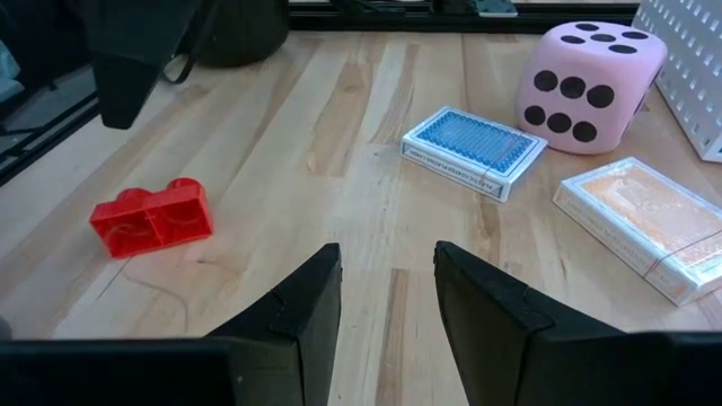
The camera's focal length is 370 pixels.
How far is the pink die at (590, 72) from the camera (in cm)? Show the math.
Actual span ≈ 10.0 cm
Endpoints: (550, 146), (616, 25)
Span in pixels = √((616 − 550)² + (146 − 25)²) = 138 px
Depth = focal length × actual span ÷ span in pixels = 370 × 10.0 ÷ 138 = 26.8 cm
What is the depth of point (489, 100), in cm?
36.2
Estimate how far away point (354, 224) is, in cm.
24.7
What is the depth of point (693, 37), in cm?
31.9
